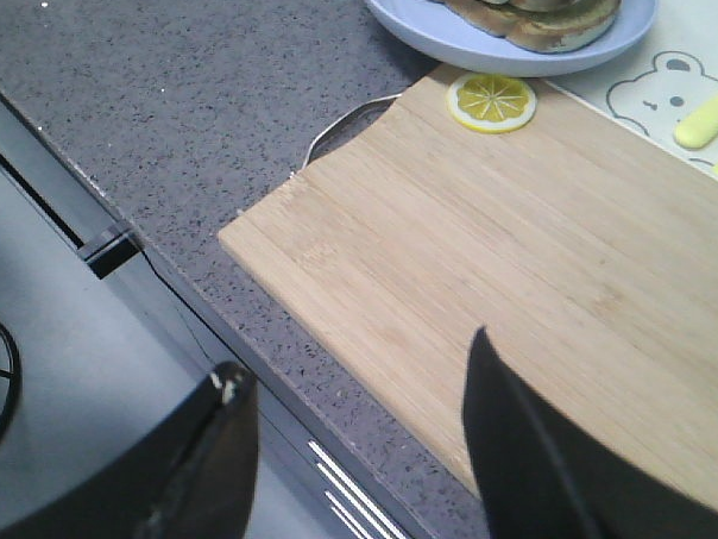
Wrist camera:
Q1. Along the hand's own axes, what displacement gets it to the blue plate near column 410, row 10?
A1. The move is 44 mm right, 77 mm up and 377 mm forward.

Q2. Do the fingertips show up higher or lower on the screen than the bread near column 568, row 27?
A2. The fingertips are lower in the photo.

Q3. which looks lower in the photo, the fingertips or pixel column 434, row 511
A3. In the photo, pixel column 434, row 511 appears lower than the fingertips.

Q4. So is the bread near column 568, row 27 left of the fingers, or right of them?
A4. I'm going with right.

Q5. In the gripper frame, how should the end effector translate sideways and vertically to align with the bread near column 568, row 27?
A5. Aligning the claw with the bread near column 568, row 27 in the end effector's frame takes 148 mm right and 65 mm up.

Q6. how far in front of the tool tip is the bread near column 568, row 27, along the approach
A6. Something like 331 mm.

